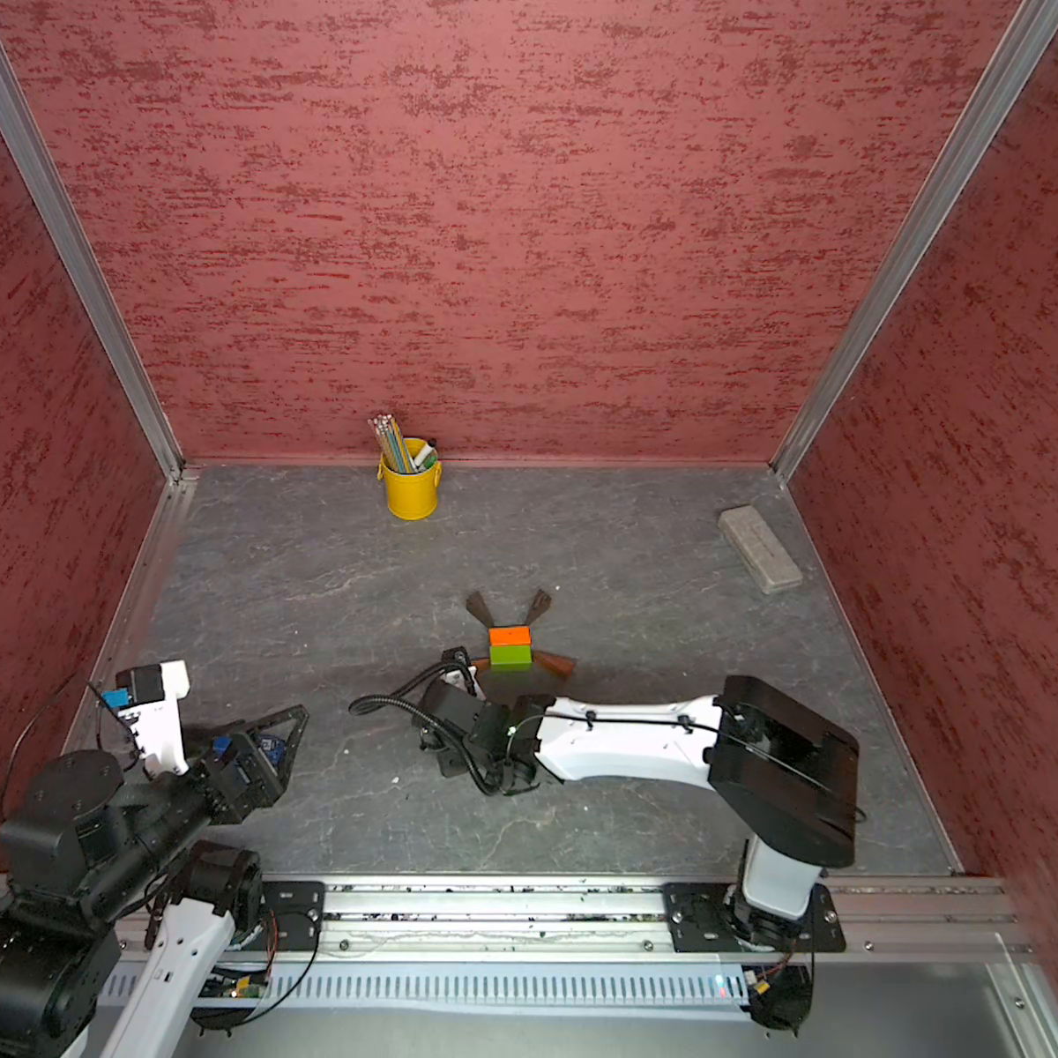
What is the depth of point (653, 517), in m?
1.162
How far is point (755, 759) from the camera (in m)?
0.461
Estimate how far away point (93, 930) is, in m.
0.414
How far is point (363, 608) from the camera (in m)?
1.030
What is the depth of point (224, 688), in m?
0.943
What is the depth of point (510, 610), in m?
1.031
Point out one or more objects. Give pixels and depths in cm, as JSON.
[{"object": "orange rectangular block", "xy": [499, 636], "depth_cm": 97.2}, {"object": "dark triangle block", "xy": [476, 603], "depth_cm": 101.3}, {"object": "aluminium front rail", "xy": [363, 919], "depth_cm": 76.5}, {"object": "yellow metal pencil bucket", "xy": [412, 496], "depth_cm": 111.9}, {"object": "grey marbled pencil case", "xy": [752, 540], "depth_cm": 108.6}, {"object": "white slotted cable duct", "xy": [714, 983], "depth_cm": 72.0}]
